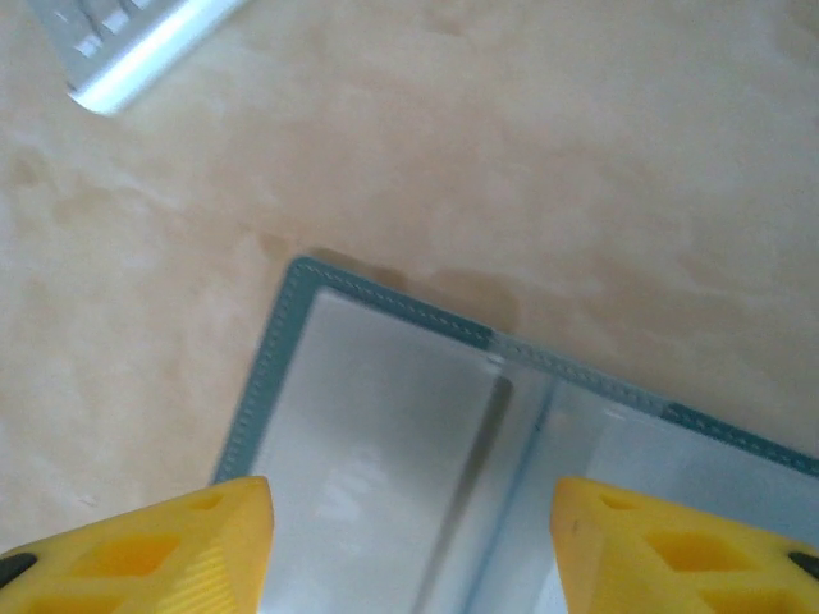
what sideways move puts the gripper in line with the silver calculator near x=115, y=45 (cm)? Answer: It comes to 8.2 centimeters to the left.
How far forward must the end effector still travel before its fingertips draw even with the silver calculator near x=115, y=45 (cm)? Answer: Close to 8.9 centimeters.
